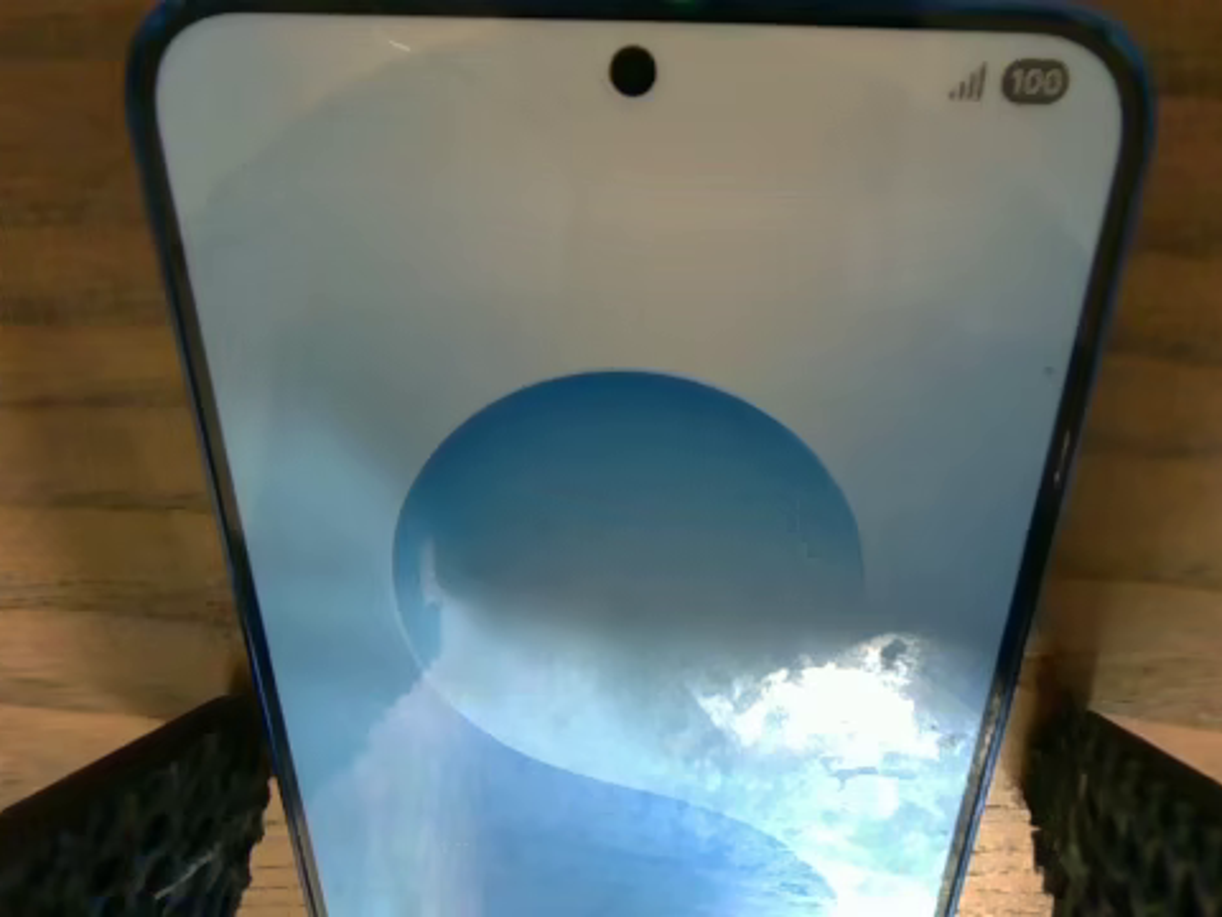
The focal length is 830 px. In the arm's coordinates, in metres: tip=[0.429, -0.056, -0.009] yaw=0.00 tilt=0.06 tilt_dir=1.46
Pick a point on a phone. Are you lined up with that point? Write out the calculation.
Phone: pixel (640, 268)
Going straight down, the gripper lands at: (653, 752)
Gap right in the picture ≈ -0.001 m
Gap up in the picture ≈ 0.056 m
Picture right, in the arm's axes = (cos(yaw), sin(yaw)) = (cos(0.00), sin(0.00)) = (1.000, 0.000)
Picture up, in the arm's axes = (-sin(yaw), cos(yaw)) = (0.000, 1.000)
Move = gap right × picture right + gap up × picture up = -0.001 × (1.000, 0.000) + 0.056 × (0.000, 1.000) = (-0.001, 0.056) m
Goal = tip + move = (0.429, -0.056) + (-0.001, 0.056) = (0.428, 0.000) m
Distance to move = √((-0.001)² + 0.056²) = 0.056 m
Lined up (within 0.02 m)? 0.056 ≥ 0.02, so no
